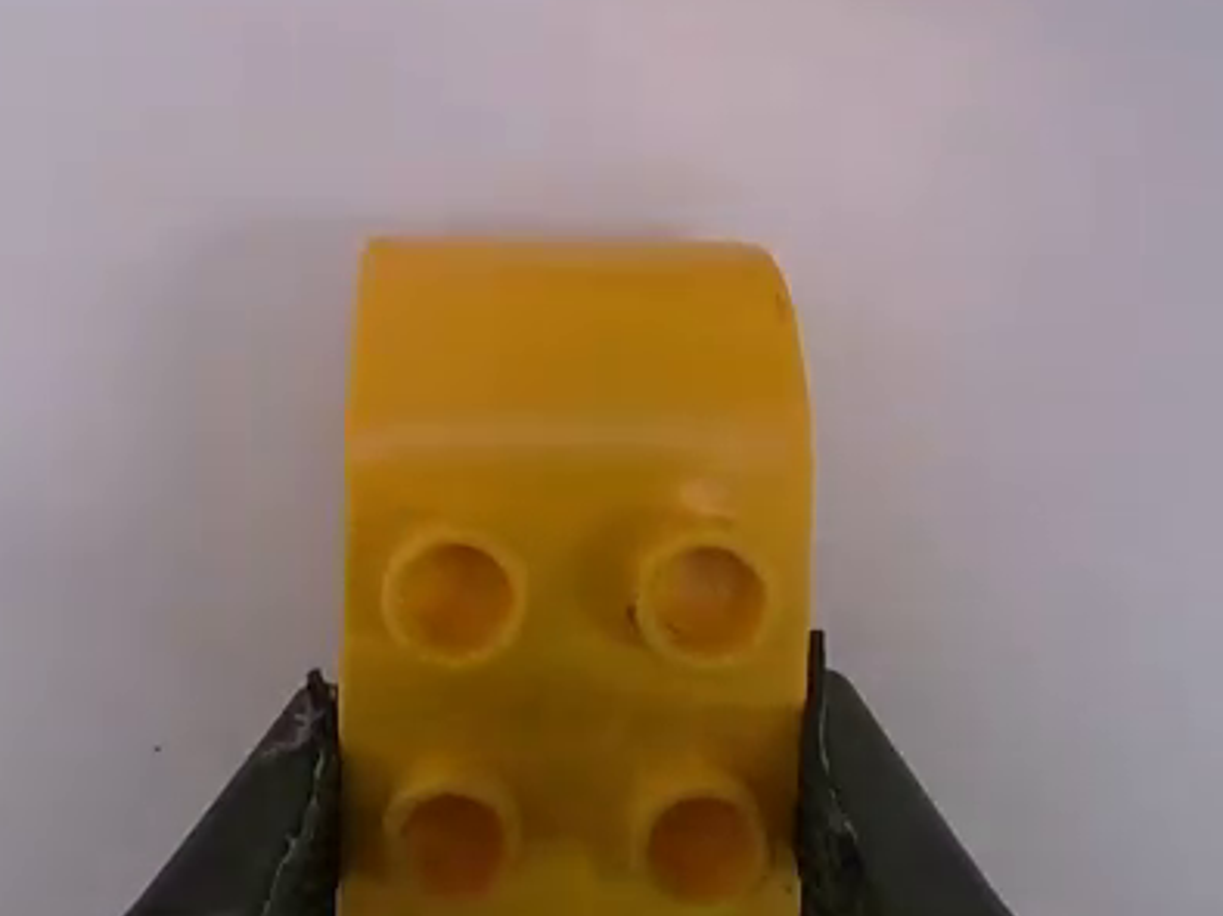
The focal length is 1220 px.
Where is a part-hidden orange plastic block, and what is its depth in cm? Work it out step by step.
Location: (578, 414)
Edge pixels: (346, 639), (805, 639)
Apparent size = 805 − 346 = 459 px
Physical size ≈ 3.0 cm
Depth = focal length × physical size / apparent size = 1220 × 3.0 / 459 = 8.0 cm
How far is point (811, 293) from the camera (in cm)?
10.5
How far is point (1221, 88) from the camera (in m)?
0.104
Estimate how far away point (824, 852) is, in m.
0.073
